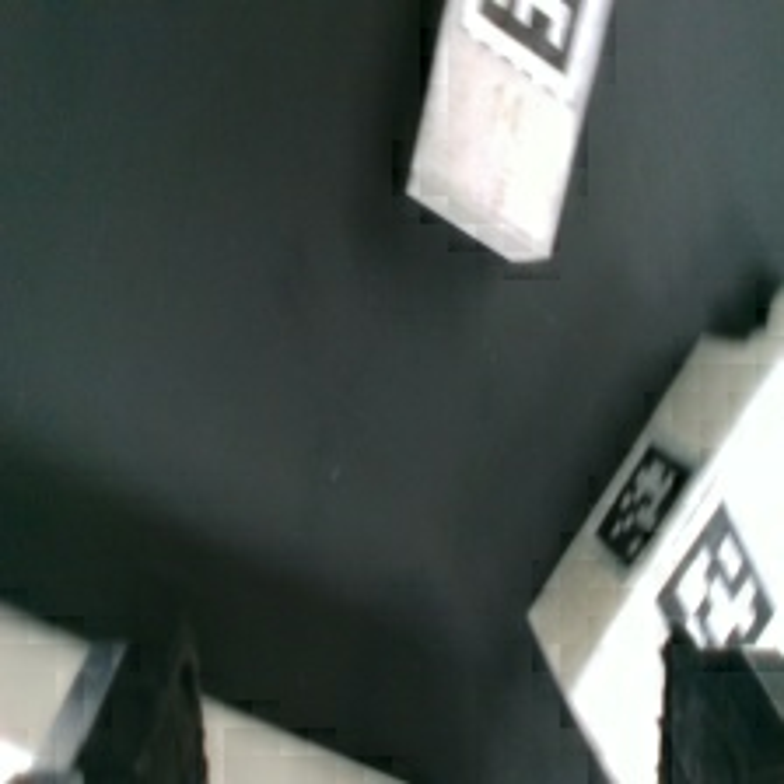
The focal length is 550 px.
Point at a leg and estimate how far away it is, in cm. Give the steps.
Position in the image: (491, 134)
Edges: (425, 97), (578, 135)
Size in the image = √((578 - 425)² + (135 - 97)²) = 158 px
True size ≈ 3.2 cm
Distance = focal length × true size / size in the image = 550 × 3.2 / 158 = 11.1 cm
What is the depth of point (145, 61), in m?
0.14
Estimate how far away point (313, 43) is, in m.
0.14
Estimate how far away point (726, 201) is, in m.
0.15
